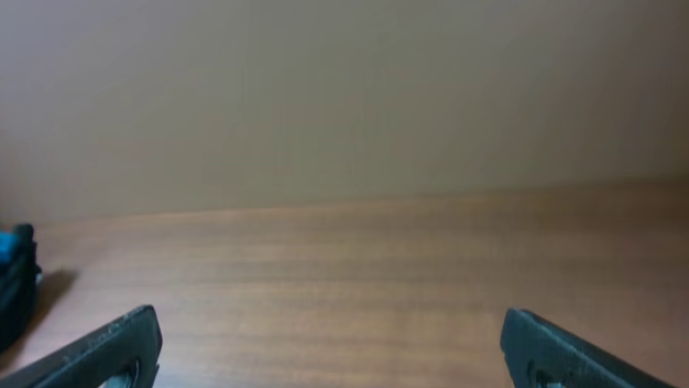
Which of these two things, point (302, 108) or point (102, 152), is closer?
point (302, 108)

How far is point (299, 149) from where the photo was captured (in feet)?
2.148

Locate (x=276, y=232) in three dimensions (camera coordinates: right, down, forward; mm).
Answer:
(-120, 67, 633)

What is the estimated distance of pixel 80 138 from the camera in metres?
0.713

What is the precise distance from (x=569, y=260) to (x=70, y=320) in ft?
2.255

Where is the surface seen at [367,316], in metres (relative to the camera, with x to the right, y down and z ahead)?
(0.026, 0.145, 0.423)

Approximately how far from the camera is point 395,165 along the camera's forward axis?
25.31 inches

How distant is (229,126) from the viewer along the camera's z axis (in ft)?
2.138

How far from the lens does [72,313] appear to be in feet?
1.686

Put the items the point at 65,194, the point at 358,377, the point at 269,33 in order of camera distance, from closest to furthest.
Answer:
the point at 358,377, the point at 269,33, the point at 65,194

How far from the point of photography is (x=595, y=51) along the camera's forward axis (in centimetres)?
51.1

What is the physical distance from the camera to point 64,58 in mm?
635

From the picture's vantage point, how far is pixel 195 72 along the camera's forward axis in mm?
612

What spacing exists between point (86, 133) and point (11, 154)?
0.714ft

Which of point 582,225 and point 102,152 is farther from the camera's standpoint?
point 102,152

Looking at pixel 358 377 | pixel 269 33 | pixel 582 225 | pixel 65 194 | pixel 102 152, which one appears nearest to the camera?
pixel 358 377

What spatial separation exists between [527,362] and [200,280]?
0.533 metres

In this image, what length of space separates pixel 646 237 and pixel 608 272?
10.1 cm

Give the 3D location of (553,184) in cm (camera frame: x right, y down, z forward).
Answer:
(35.8, -1.6, 61.6)

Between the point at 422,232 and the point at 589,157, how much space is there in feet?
0.995

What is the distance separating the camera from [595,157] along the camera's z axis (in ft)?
1.910

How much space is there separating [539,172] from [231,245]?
54.2cm

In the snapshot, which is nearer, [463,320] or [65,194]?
[463,320]
